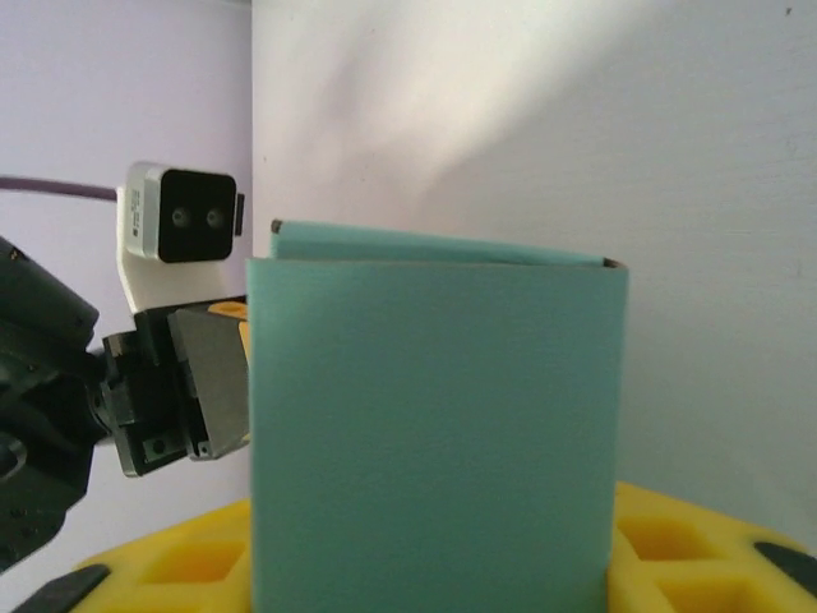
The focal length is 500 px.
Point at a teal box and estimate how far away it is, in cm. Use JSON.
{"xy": [435, 377], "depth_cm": 5.7}
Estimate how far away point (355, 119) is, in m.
0.299
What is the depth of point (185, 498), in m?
0.682
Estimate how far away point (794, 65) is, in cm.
9.1
